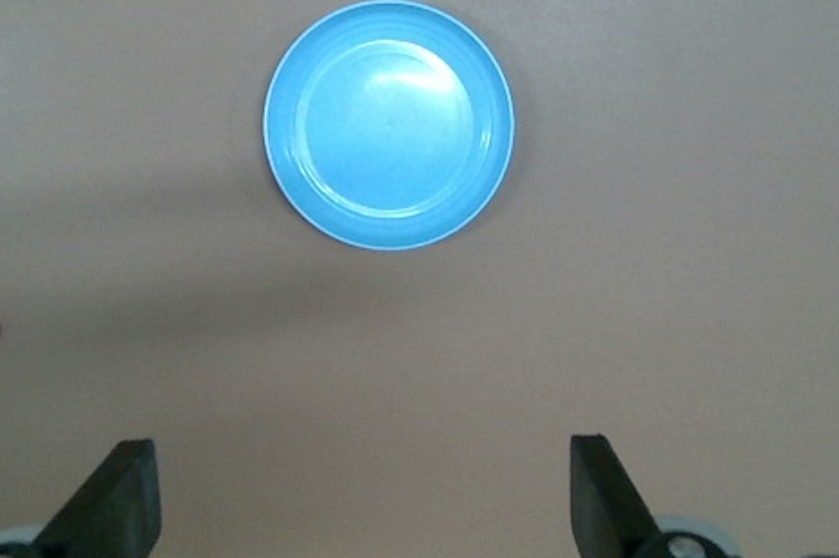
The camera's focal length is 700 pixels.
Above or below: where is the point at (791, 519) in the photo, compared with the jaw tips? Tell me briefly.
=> In the photo, the point at (791, 519) is below the jaw tips.
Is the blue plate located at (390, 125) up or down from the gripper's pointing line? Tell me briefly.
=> Go up.
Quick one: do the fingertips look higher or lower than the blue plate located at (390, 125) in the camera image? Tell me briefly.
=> In the camera image, the fingertips appear lower than the blue plate located at (390, 125).
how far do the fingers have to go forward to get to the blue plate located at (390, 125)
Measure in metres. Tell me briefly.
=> Looks like 0.419 m.
